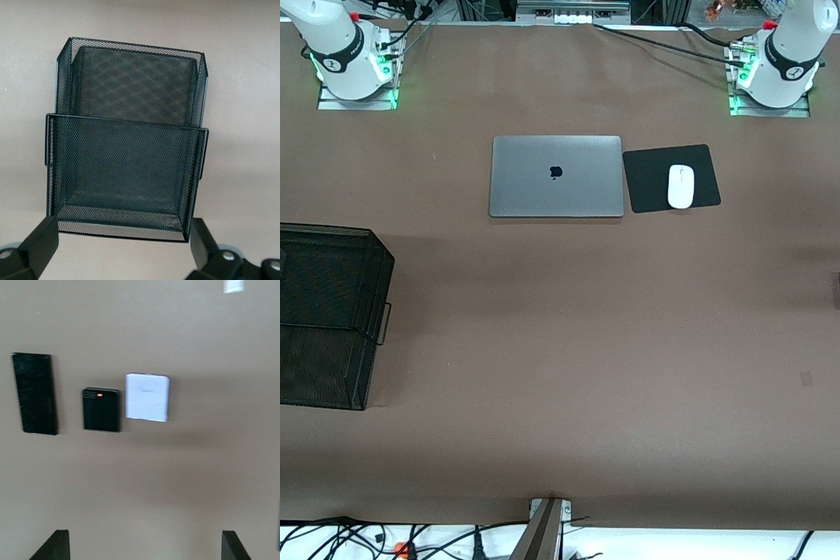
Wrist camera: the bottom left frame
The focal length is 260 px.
In the pointing direction, the distance still to close between the jaws and the white phone @ [148, 396] is 32.1cm.
The displacement from the fingertips to the small black phone @ [101, 408] in the end-effector frame is 10.6cm to the left, 9.1cm up and 33.5cm forward.
The TCP, moving up or down in the tool frame to center on the white phone @ [148, 396], needs to go 11.2cm up.
